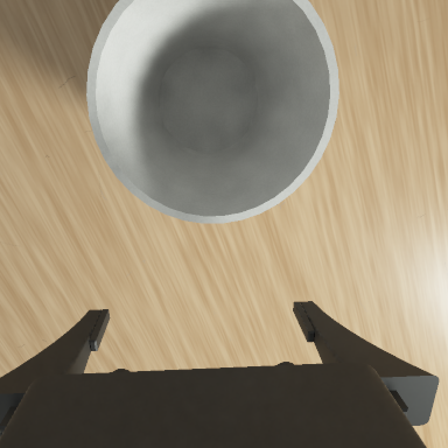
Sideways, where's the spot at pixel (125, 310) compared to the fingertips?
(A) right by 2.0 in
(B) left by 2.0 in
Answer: B
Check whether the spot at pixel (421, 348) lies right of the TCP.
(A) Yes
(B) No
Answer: A
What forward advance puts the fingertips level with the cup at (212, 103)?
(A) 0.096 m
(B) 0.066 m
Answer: A
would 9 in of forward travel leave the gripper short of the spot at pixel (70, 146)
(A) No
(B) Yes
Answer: A
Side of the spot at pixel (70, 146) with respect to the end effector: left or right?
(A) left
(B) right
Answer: A
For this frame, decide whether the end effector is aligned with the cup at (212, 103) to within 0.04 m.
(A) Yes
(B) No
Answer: B
